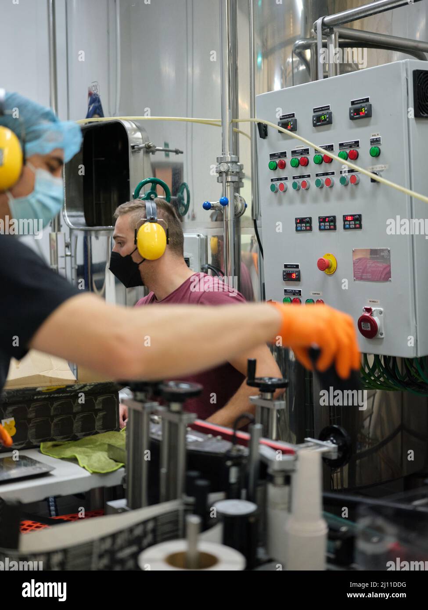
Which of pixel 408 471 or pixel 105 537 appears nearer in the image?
pixel 105 537

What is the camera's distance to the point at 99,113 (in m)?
3.67

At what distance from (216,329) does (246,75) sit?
235 cm

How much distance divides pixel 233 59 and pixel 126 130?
2.04 ft

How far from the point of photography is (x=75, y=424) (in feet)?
7.06

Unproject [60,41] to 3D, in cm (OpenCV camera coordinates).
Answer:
(-91, -156, 384)

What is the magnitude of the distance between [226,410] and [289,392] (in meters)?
0.86

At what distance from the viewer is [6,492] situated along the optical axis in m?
1.74

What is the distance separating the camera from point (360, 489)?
9.20 ft

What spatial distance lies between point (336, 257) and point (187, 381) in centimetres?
75

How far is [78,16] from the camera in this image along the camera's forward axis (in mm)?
3738

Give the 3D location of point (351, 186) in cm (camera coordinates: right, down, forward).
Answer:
(49, -42, 230)

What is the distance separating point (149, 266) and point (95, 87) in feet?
6.20

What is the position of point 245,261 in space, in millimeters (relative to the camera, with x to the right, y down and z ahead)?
(148, -205, 3047)

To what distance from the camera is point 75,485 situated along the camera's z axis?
1850mm

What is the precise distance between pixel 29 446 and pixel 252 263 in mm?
1386

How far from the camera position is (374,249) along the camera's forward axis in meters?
2.24

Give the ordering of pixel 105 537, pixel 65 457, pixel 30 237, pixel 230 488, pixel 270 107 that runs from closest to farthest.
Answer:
1. pixel 105 537
2. pixel 230 488
3. pixel 65 457
4. pixel 270 107
5. pixel 30 237

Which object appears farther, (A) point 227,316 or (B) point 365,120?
(B) point 365,120

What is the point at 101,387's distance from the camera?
2146 millimetres

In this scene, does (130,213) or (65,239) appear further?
(65,239)

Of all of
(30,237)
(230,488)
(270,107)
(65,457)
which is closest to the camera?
(230,488)

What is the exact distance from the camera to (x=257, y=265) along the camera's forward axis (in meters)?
3.03
